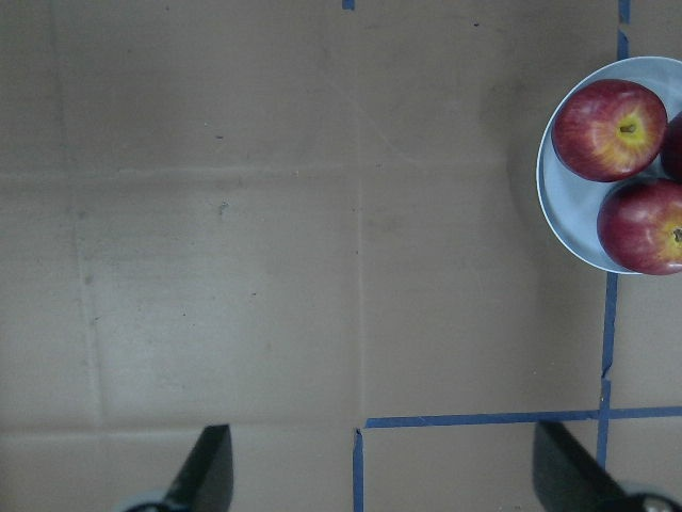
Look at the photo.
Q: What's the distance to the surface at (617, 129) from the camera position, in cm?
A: 36.9 cm
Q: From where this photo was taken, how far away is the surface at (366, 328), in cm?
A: 46.3 cm
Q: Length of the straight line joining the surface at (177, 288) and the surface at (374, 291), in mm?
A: 181 mm
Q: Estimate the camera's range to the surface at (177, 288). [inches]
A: 17.8 in
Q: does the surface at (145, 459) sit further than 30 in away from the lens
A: no
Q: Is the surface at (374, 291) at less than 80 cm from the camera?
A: yes
